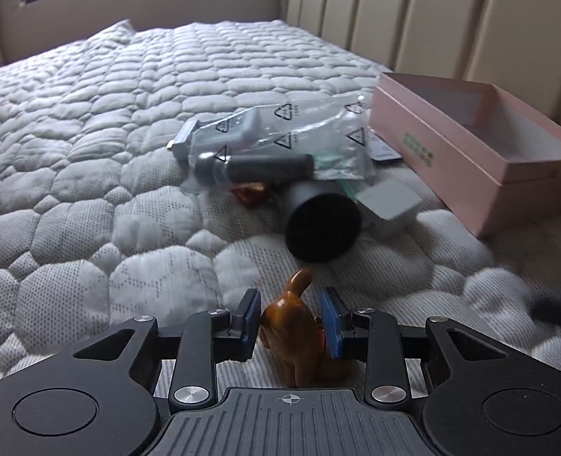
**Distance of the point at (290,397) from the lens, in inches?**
approx. 2.5 in

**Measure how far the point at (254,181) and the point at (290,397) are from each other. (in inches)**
approx. 7.3 in

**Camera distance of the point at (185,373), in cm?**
approx. 7.0 cm

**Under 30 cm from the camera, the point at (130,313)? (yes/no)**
yes

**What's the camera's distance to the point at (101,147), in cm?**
approx. 31.6 cm

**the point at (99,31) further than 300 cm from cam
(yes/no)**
no

